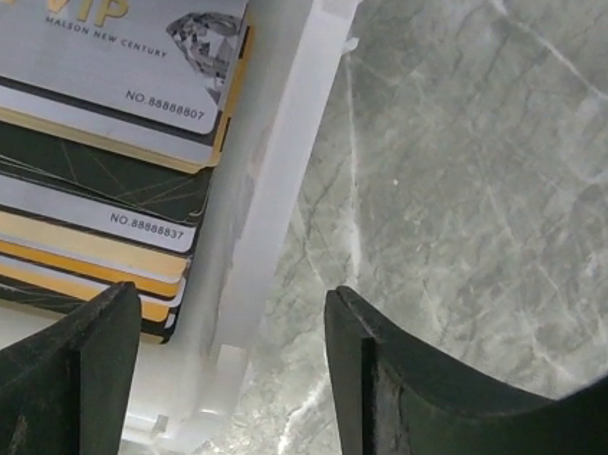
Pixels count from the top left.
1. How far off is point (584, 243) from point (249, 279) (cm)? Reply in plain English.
A string stretched from point (249, 279) to point (584, 243) would measure 16.3 cm.
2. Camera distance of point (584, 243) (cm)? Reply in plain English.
Along the camera's viewing axis, point (584, 243) is 23.9 cm out.
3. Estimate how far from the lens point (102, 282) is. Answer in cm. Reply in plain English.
Point (102, 282) sits 18.8 cm from the camera.
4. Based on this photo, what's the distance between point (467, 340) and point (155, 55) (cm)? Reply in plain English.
distance from point (467, 340) to point (155, 55) is roughly 16.5 cm
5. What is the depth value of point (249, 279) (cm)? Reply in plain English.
Along the camera's viewing axis, point (249, 279) is 13.8 cm out.
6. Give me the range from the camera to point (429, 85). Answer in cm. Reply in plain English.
From the viewpoint of this photo, point (429, 85) is 21.7 cm away.
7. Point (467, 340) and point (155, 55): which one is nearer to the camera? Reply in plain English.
Of point (467, 340) and point (155, 55), the camera is closer to point (155, 55).
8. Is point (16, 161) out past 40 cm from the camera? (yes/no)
No.
